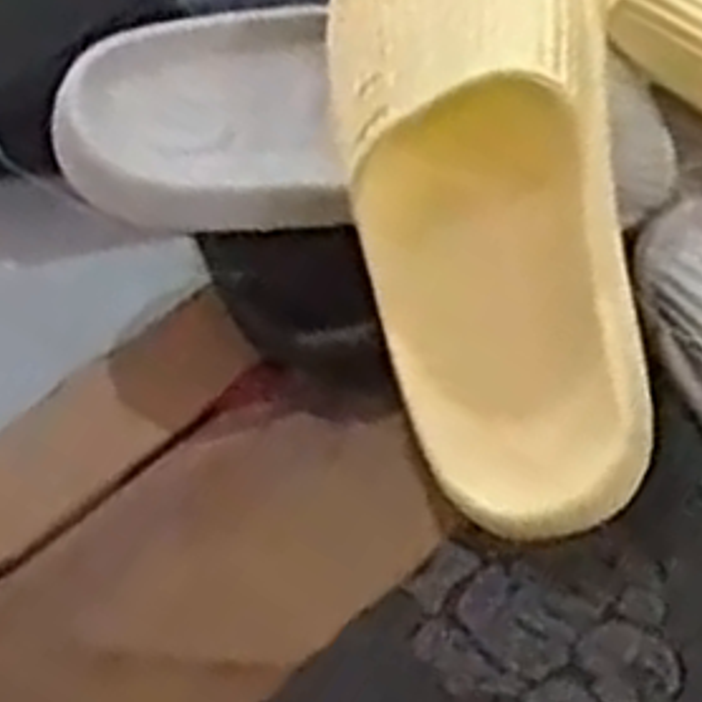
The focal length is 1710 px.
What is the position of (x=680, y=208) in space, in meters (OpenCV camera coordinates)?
(0.137, -0.059, 0.702)

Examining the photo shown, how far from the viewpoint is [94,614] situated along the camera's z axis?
2.012ft

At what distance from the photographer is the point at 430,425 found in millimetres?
616

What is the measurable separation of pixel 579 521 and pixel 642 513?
0.03m

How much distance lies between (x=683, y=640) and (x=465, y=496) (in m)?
0.09

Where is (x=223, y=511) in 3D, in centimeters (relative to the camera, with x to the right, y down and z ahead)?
(-4.7, 6.0, 64.1)

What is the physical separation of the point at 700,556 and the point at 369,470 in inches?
5.19

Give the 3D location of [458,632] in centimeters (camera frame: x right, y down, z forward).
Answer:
(3.7, 9.7, 59.2)

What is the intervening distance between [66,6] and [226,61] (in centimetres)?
8.9

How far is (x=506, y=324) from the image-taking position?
23.81 inches

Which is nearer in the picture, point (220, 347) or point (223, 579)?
point (223, 579)

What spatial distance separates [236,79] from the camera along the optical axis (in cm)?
67.6

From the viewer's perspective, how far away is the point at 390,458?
66.2cm

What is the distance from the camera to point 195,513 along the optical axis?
0.64m

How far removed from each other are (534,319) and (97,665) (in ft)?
0.63

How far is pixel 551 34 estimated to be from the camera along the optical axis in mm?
604

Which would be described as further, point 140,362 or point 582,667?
point 140,362

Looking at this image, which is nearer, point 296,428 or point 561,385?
point 561,385

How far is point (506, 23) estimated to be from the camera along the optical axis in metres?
0.60

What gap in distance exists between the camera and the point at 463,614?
0.60m

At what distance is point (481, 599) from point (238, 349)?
167 mm
